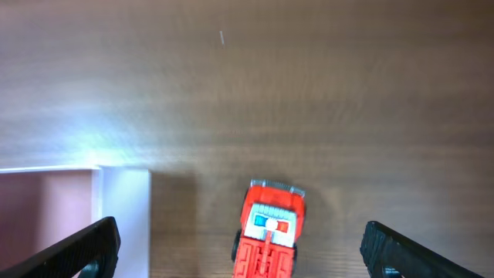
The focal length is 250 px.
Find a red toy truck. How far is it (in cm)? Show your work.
Pixel: (273, 209)
Endpoints: (241, 227), (297, 238)
Size in the image = sqrt((297 - 241)^2 + (238 - 227)^2) = 57 px
Physical size ≈ 4.7 cm
Depth = focal length * physical size / size in the image = 250 * 4.7 / 57 = 20.6 cm
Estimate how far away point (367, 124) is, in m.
0.277
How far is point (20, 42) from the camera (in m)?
0.350
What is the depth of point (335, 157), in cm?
27.5
